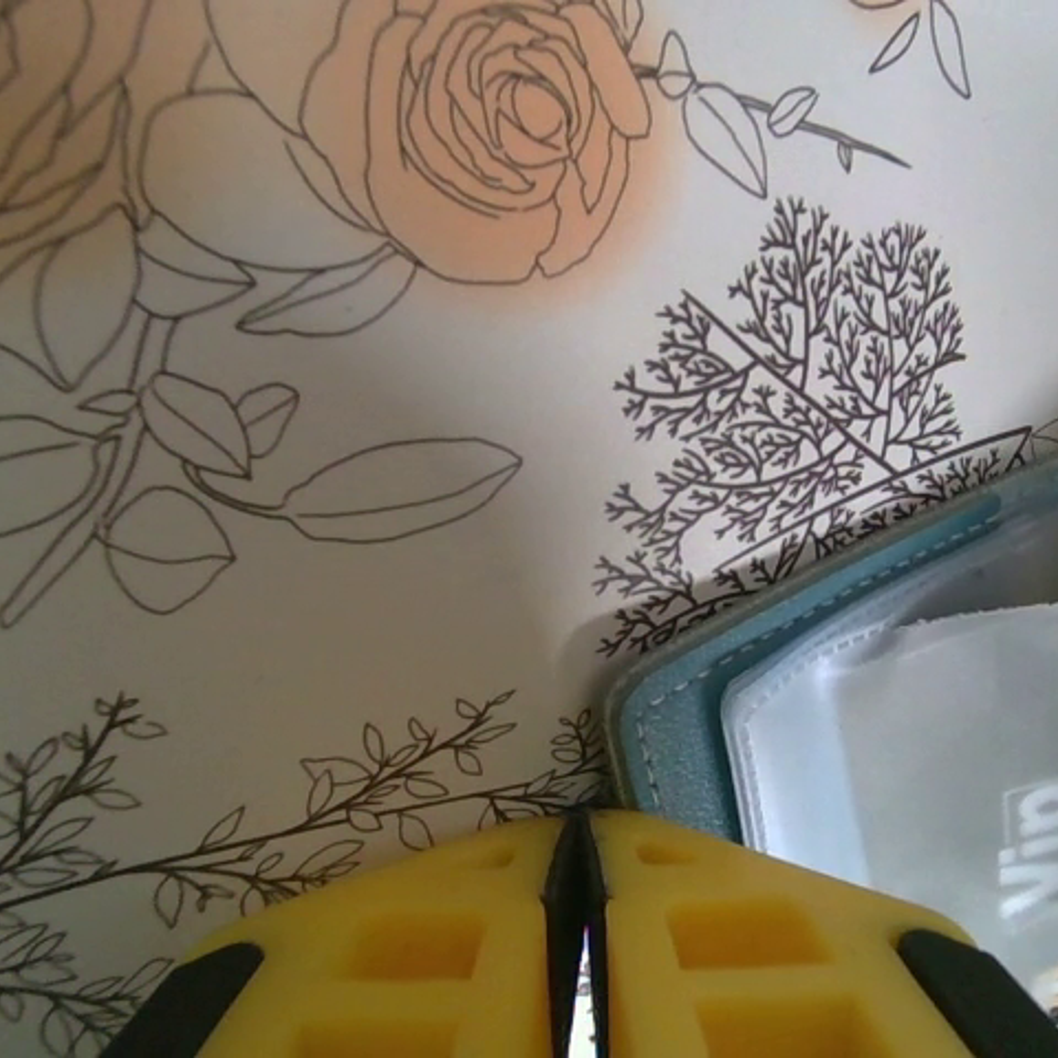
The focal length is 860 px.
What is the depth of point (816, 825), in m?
0.099
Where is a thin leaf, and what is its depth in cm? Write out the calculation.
Location: (724, 133)
Opposite edges: (689, 94), (766, 171)
Span in pixels = √((766 − 689)² + (171 − 94)²) = 109 px
Real span ≈ 1.0 cm
Distance = focal length × real span ÷ span in pixels = 860 × 1.0 ÷ 109 = 7.9 cm
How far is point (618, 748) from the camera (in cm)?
8.7
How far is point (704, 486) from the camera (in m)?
0.087
